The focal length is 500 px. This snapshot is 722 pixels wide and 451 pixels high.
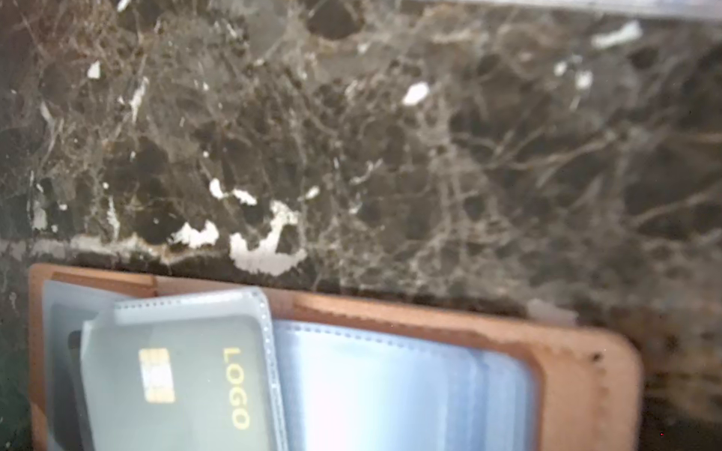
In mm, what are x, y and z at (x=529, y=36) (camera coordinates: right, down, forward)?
(24, -25, 82)

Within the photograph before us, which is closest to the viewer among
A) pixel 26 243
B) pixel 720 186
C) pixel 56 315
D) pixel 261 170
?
pixel 720 186

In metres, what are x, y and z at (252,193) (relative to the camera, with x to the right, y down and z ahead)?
(-0.024, -0.006, 0.109)

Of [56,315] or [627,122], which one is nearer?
[627,122]

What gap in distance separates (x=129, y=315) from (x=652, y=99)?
97mm

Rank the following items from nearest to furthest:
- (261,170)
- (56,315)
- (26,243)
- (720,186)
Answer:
(720,186), (261,170), (56,315), (26,243)

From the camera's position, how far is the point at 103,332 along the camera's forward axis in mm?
105

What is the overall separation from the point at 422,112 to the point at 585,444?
0.054 meters

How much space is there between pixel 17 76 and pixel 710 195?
0.625ft

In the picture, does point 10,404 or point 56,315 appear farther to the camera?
point 10,404

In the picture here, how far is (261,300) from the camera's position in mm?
89

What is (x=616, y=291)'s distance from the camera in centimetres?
7.4

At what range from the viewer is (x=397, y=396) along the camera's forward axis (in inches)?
3.18

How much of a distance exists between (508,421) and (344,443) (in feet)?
0.091

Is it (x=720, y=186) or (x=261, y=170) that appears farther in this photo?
(x=261, y=170)

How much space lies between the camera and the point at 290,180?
104mm

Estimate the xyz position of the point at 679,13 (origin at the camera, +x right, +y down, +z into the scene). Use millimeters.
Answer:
(40, -24, 73)

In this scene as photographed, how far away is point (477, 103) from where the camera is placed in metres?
0.085

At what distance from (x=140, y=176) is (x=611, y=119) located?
106mm

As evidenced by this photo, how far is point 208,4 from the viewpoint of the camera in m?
0.117

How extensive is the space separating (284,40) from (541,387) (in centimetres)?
7.7

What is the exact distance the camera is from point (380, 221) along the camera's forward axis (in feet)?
0.304

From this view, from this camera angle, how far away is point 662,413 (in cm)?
7.0
